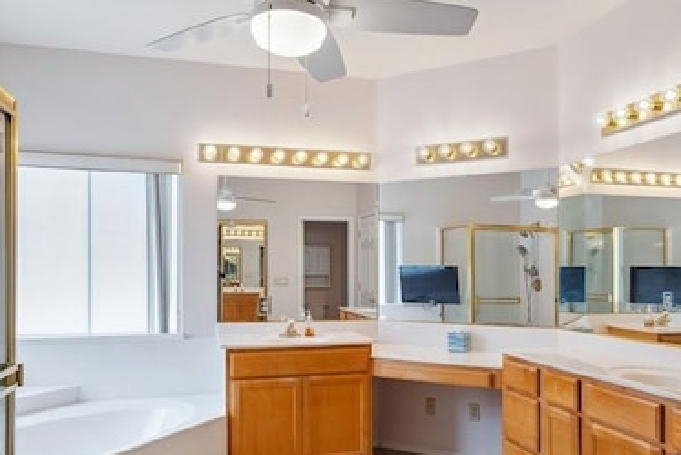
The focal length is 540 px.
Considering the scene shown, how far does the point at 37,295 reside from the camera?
3.72 m

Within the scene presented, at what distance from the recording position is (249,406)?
3385 mm

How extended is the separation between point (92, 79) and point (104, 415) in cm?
227

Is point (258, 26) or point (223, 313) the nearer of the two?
point (258, 26)

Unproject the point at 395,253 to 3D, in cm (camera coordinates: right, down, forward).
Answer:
(42, 20, 410)

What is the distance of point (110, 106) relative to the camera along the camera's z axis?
153 inches

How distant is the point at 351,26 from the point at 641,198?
192 centimetres

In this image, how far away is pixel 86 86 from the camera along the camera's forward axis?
386 centimetres

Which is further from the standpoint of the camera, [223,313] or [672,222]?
[223,313]

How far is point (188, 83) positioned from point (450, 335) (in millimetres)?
2613

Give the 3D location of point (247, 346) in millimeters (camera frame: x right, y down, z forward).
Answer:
(-597, 769, 3460)

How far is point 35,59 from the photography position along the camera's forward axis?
3771 mm

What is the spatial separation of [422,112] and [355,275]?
1329mm

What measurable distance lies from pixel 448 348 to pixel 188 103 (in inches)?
101

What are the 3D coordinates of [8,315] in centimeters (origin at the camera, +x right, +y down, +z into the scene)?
(-117, 31, 192)

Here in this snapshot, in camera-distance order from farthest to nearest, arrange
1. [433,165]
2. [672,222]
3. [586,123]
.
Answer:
[433,165] > [586,123] > [672,222]

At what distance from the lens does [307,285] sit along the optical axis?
13.5 ft

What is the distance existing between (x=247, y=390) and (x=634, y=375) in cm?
220

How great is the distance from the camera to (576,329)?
3.38 m

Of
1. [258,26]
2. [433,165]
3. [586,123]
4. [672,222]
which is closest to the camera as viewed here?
[258,26]

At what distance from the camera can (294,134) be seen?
13.8 feet

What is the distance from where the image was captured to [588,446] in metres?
2.45
